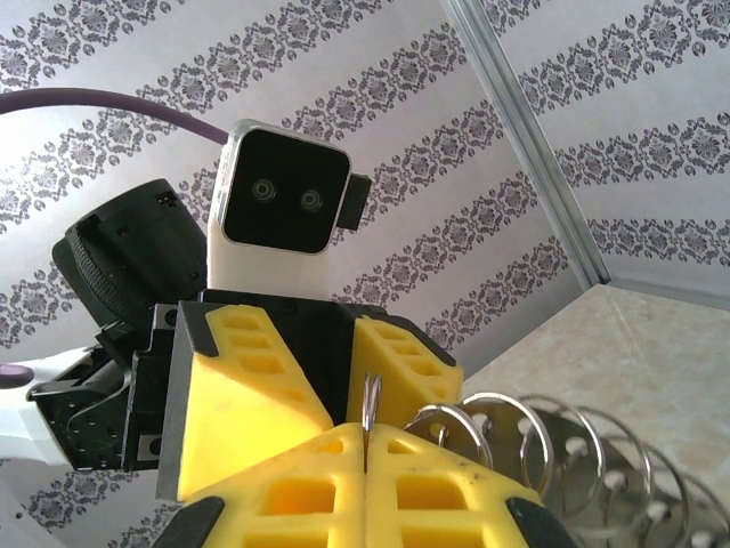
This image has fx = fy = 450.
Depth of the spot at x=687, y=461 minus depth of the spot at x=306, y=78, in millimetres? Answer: -258
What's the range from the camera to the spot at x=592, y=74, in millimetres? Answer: 588
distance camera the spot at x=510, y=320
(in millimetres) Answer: 810
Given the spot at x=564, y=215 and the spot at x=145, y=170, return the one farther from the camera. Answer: spot at x=564, y=215
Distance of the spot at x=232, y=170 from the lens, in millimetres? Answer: 155
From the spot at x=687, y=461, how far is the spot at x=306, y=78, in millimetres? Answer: 673
